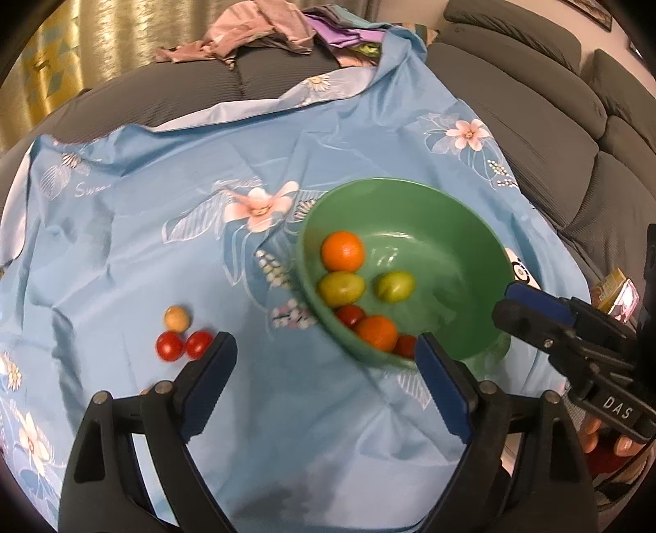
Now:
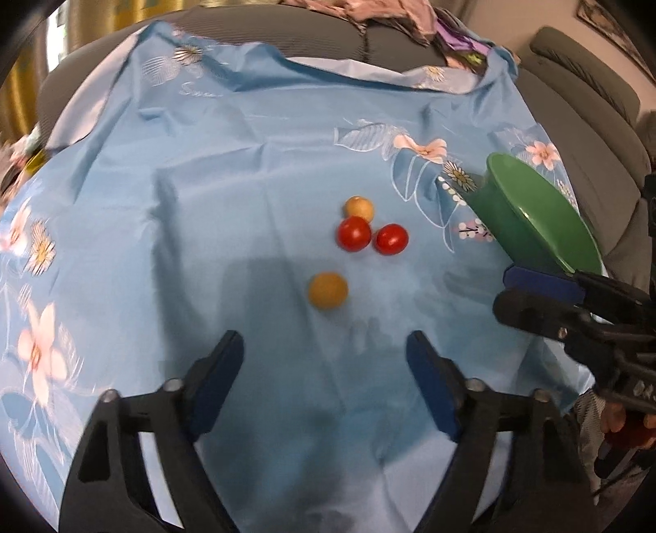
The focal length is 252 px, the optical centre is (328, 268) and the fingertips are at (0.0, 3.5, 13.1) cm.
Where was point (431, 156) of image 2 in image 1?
[265, 215]
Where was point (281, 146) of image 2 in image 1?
[122, 263]
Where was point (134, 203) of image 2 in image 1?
[46, 342]
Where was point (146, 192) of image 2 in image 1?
[50, 332]
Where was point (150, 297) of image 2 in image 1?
[65, 415]
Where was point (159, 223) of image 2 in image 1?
[59, 361]
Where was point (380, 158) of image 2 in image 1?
[212, 239]
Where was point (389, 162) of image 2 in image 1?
[220, 241]
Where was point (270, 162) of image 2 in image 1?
[119, 279]
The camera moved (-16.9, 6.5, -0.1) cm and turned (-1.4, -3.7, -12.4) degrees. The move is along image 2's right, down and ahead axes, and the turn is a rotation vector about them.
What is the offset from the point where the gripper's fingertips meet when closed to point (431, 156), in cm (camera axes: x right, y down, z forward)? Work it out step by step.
In image 1: (265, 215)
Lens distortion: too large to triangulate
Estimated depth ~ 27.6 cm
Right of the camera ~ 12.9 cm
Down from the camera ~ -14.1 cm
Offset = (right, down, depth) - fingertips = (12.9, -14.1, 27.6) - (0.0, 3.5, 13.1) = (12.9, -17.6, 14.5) cm
Between the fingers? no
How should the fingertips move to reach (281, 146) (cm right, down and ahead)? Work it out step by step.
In image 1: (122, 263)
Lens distortion: too large to triangulate
Estimated depth ~ 23.3 cm
Right of the camera ~ -4.8 cm
Down from the camera ~ -12.4 cm
Offset = (right, down, depth) - fingertips = (-4.8, -12.4, 23.3) - (0.0, 3.5, 13.1) = (-4.8, -15.9, 10.2) cm
Between the fingers? no
